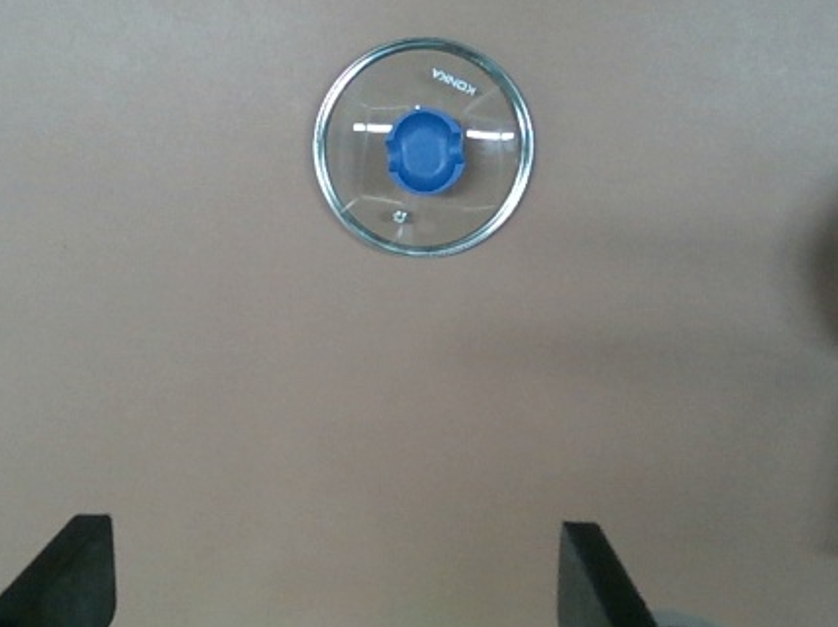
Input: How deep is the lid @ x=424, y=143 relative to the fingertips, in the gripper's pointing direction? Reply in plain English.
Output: Still 0.396 meters.
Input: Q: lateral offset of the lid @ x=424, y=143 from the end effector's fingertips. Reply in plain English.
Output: My estimate is 0.038 meters right.
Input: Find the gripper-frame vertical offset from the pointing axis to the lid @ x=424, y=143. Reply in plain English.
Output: Looks like 0.127 meters up.
